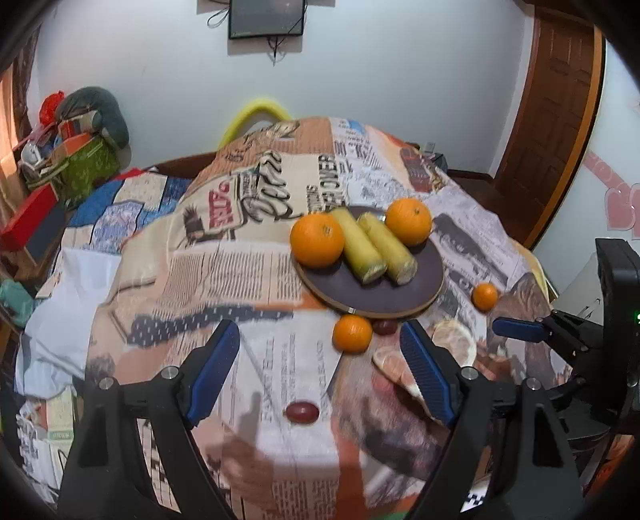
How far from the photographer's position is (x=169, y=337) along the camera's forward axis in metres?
0.214

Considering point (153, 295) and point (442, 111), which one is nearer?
point (153, 295)

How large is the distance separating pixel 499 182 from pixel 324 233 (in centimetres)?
241.6

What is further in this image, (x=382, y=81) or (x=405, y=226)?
(x=382, y=81)

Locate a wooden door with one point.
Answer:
(556,119)

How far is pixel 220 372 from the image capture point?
0.085 m

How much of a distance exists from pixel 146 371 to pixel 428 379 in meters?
0.252

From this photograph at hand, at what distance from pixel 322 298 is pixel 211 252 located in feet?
0.495

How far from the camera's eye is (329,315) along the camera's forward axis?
25.0 centimetres

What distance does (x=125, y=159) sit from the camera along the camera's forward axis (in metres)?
1.138

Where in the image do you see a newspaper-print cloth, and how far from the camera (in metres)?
(239, 281), 0.267 metres

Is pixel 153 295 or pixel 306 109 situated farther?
pixel 306 109

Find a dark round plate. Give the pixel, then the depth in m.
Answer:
(375, 289), 0.280 m

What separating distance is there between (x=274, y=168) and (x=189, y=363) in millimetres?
477

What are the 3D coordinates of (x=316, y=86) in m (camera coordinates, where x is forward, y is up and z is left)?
(1.195, 1.013, 0.024)

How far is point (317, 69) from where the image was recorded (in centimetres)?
111.6

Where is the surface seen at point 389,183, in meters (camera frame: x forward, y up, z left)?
(0.494, 0.159, -0.147)

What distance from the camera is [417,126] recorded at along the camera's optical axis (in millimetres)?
1510

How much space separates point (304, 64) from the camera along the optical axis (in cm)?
107.9

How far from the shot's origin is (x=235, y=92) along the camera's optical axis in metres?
1.111
